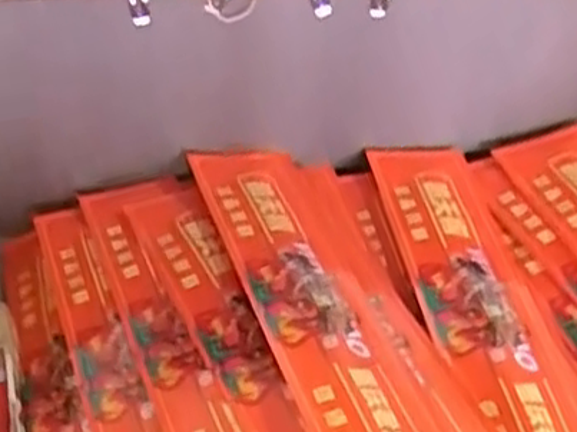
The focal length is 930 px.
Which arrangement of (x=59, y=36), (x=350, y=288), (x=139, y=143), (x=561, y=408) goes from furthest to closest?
(x=139, y=143)
(x=59, y=36)
(x=350, y=288)
(x=561, y=408)

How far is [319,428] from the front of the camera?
473 mm

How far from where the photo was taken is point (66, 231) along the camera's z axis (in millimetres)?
684

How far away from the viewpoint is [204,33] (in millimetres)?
636

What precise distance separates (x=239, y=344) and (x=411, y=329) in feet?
0.348

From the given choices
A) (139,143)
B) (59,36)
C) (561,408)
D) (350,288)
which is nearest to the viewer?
(561,408)

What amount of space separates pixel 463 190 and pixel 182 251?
216 mm

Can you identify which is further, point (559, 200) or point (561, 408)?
point (559, 200)

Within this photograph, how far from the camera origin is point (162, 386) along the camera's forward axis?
519mm

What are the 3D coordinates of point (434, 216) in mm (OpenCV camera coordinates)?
(101, 0, 652)

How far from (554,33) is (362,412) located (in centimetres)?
35.9

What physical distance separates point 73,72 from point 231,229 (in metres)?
0.169

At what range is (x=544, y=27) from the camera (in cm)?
69.3

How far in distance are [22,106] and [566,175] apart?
1.298 ft

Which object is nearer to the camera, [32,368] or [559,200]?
[32,368]

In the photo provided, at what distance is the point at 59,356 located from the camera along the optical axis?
57.3cm

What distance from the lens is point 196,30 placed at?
63.3 centimetres

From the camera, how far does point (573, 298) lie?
0.600 meters

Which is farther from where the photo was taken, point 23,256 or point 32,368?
point 23,256

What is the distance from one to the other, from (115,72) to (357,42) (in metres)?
0.175

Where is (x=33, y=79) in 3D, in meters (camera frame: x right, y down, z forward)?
(-0.182, -0.098, 0.651)

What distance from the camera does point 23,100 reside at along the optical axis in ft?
2.168

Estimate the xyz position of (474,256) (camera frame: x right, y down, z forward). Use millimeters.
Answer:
(123, 27, 625)
